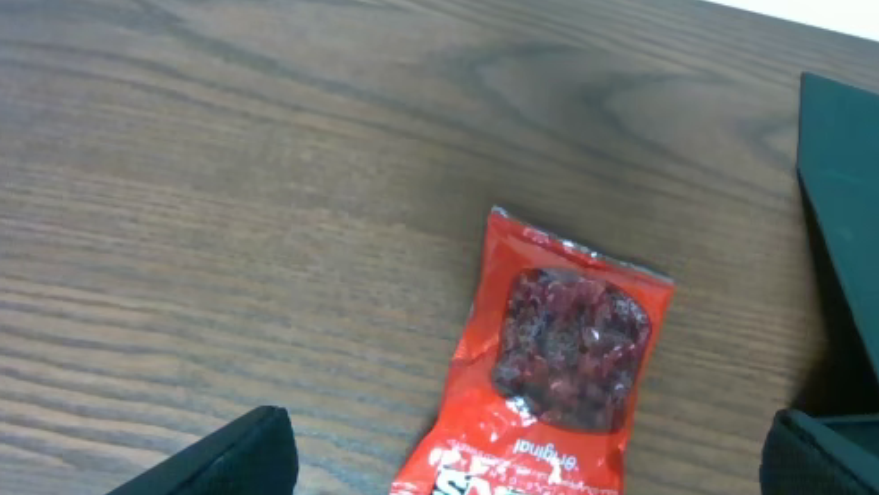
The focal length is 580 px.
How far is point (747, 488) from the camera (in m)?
0.313
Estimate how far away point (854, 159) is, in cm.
39.4
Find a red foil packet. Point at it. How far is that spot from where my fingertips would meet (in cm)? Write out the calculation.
Where the fingertips would meet: at (519, 438), depth ≈ 9.5 cm
Red foil packet: at (510, 479), depth ≈ 27.1 cm
Forward = object depth - fingertip depth = 27.1 - 9.5 = 17.6 cm
Right of the fingertips ≈ -0.6 cm
Down from the fingertips ≈ 8.2 cm
Total distance = sqrt(forward^2 + right^2 + down^2) = sqrt(17.6^2 + (-0.6)^2 + 8.2^2) = 19.4 cm
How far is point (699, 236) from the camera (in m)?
0.356
